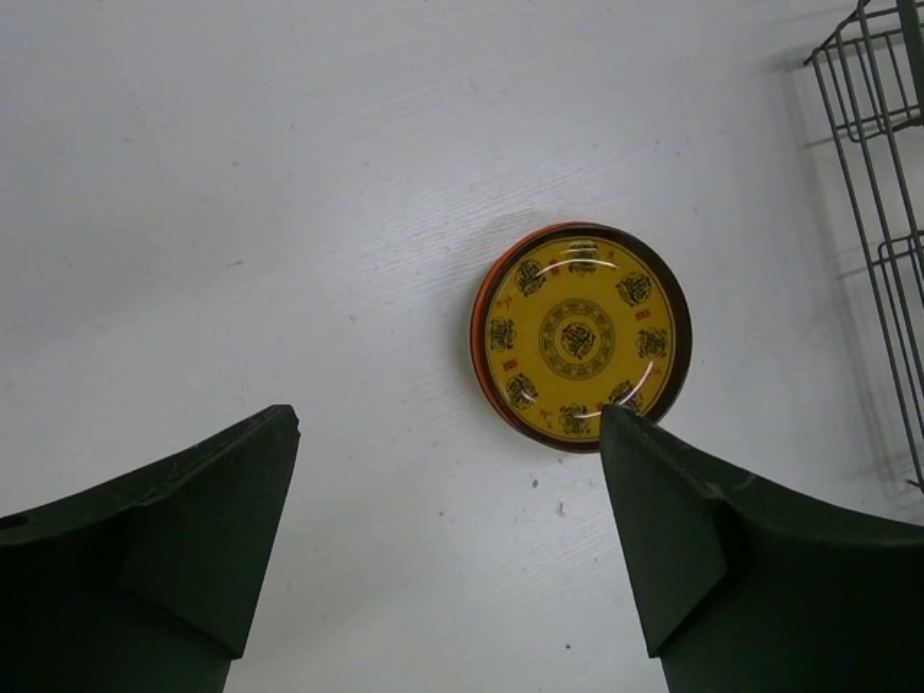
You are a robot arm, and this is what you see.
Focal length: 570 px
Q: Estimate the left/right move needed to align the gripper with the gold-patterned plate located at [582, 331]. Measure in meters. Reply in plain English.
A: 0.085 meters right, roughly.
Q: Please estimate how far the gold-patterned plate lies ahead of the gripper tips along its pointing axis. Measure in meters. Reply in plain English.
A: The gold-patterned plate: 0.170 meters.
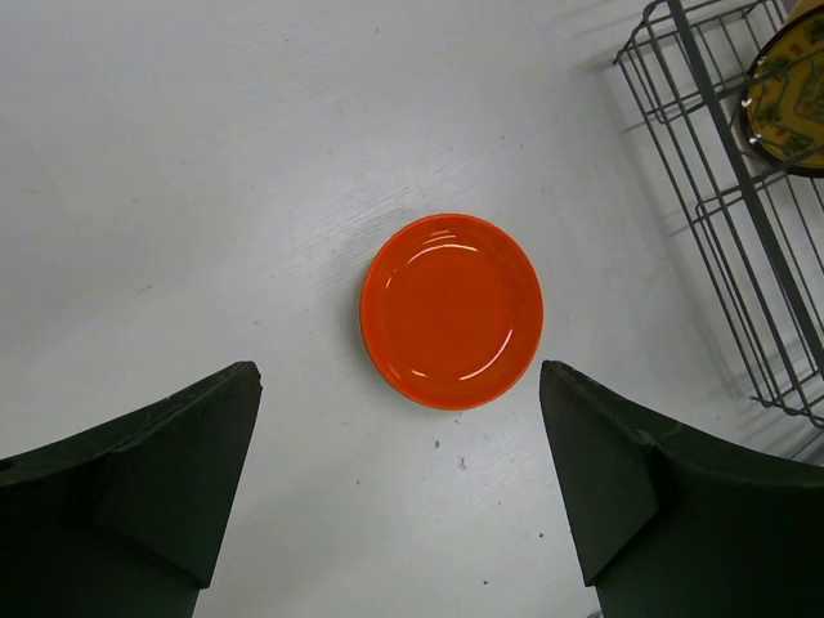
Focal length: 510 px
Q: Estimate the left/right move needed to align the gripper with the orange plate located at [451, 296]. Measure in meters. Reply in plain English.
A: 0.035 meters right, roughly.
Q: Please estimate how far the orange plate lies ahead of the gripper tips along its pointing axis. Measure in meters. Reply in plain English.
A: The orange plate: 0.185 meters.
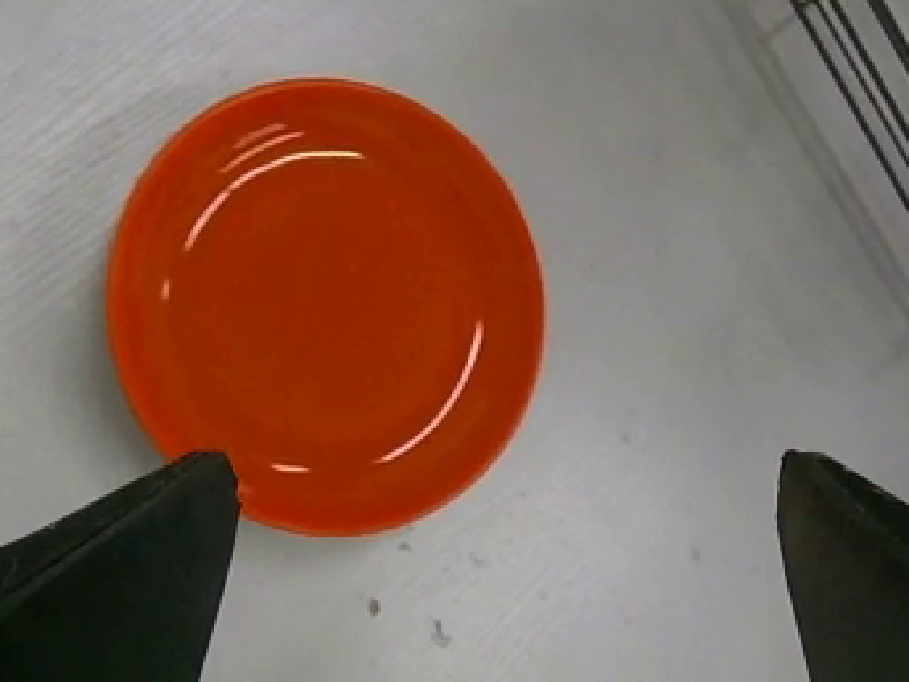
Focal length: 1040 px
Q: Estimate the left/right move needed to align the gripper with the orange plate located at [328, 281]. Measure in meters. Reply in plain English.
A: 0.065 meters left, roughly.
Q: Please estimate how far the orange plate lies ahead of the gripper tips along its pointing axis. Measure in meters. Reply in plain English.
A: The orange plate: 0.163 meters.
